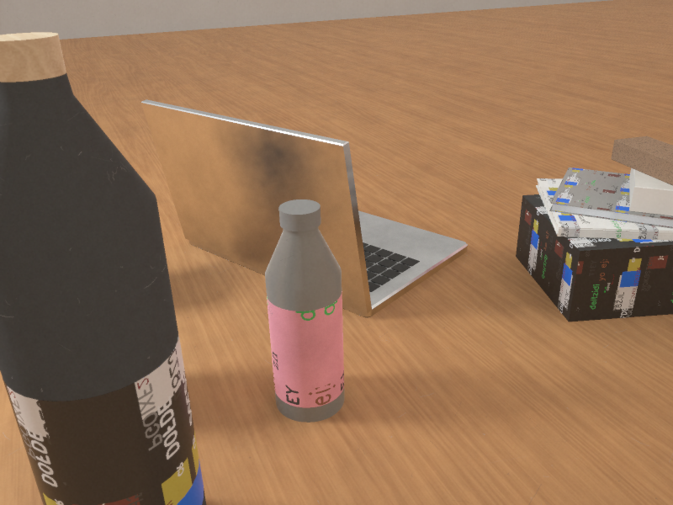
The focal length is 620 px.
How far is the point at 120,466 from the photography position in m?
0.31

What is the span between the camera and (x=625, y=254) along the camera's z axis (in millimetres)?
590

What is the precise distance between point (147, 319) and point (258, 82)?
1.63m

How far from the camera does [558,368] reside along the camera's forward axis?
552 millimetres

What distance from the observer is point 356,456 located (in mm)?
461

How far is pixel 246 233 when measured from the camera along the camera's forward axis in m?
0.70

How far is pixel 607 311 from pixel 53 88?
545 mm

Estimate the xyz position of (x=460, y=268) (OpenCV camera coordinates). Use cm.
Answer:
(14.7, 1.8, 73.0)

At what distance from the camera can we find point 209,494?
0.43m

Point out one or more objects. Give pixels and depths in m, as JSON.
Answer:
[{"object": "bottle", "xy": [305, 317], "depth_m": 0.453}, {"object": "laptop", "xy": [270, 170], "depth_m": 0.611}]

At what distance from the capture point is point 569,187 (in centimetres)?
68.2

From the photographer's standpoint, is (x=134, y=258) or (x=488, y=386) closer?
(x=134, y=258)

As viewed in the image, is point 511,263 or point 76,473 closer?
point 76,473

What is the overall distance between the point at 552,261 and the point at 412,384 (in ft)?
0.73

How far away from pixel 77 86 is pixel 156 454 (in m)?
1.78

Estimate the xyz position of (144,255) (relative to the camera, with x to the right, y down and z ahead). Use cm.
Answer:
(-8.9, 0.1, 28.6)

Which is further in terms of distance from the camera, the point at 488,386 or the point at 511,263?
the point at 511,263

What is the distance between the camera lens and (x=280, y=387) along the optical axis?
1.618ft
